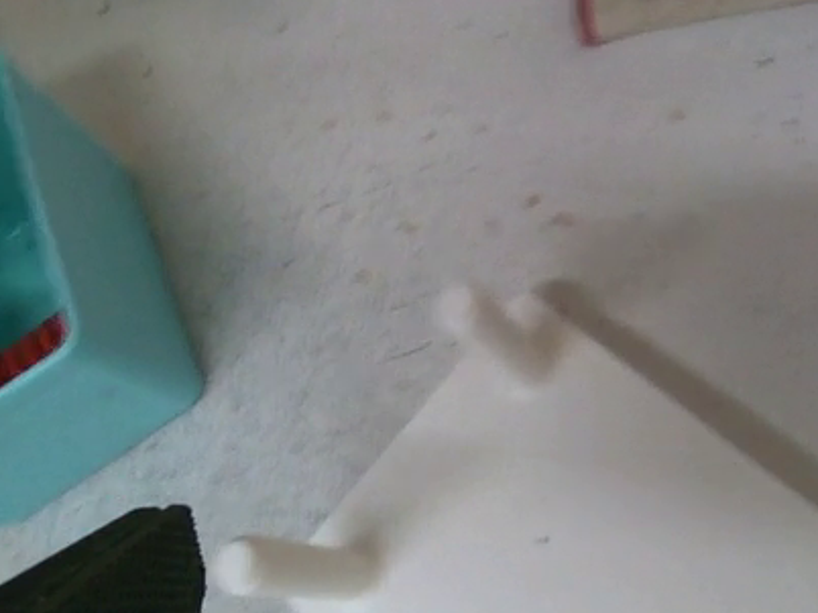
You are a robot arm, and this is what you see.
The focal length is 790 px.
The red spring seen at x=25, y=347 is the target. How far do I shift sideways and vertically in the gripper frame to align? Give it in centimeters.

Move the gripper 18 cm to the left and 8 cm down.

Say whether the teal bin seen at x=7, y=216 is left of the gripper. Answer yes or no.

yes

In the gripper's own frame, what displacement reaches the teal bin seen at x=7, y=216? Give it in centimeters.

The hand-frame displacement from the fingertips to the teal bin seen at x=7, y=216 is 23 cm to the left, 6 cm down and 24 cm forward.

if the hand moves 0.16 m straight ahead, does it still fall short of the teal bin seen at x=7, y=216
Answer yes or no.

yes

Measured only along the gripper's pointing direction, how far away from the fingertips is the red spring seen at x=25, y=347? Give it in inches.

I'd say 6 in.

